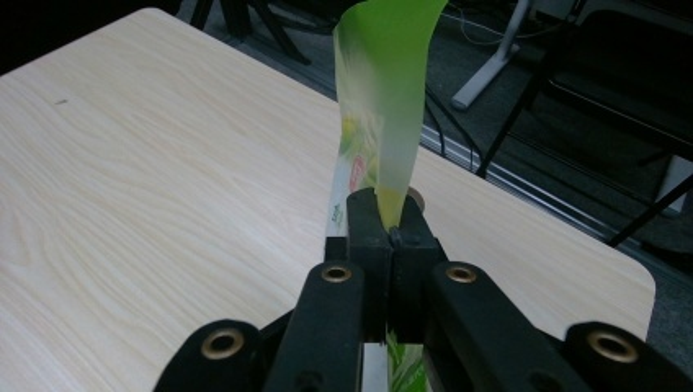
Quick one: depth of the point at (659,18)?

Estimated at 39.8 inches.

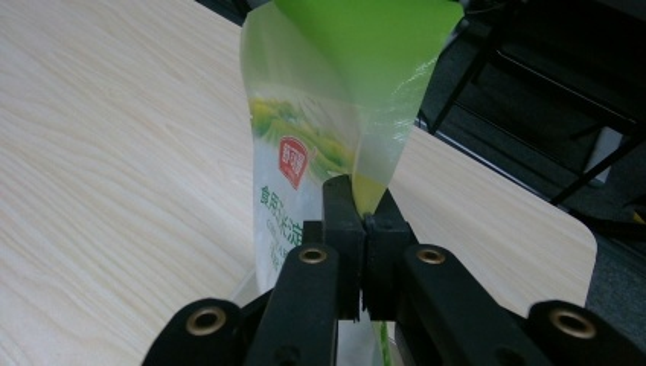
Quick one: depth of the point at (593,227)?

Estimated at 42.0 inches.

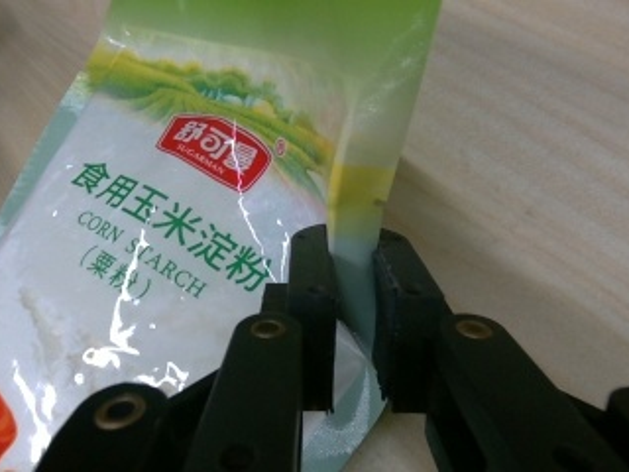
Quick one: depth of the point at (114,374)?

Estimated at 3.8 inches.

